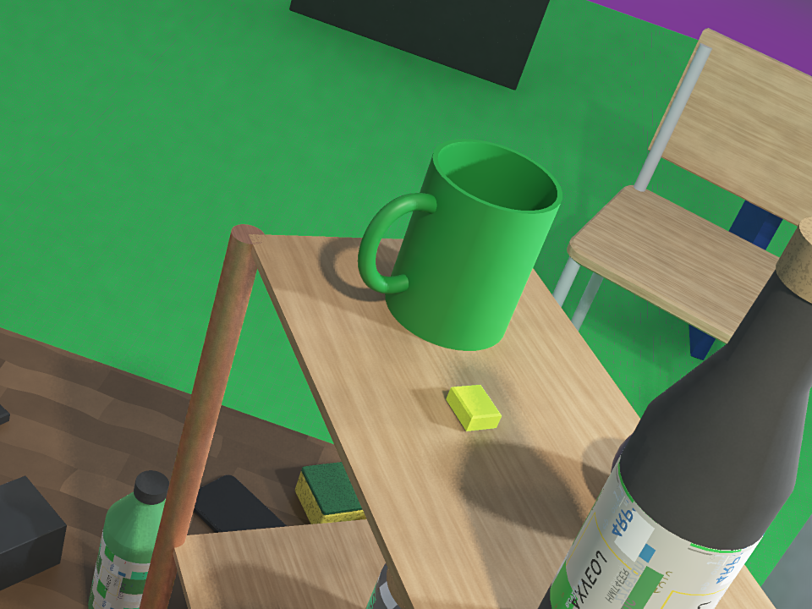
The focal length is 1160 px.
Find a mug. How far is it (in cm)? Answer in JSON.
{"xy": [464, 244], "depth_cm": 63.2}
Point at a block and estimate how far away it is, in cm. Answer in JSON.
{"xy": [473, 408], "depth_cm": 61.5}
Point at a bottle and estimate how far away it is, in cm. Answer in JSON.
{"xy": [128, 544], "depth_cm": 104.3}
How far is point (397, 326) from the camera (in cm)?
67.4
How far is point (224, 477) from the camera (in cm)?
130.3
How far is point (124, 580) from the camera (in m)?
1.07
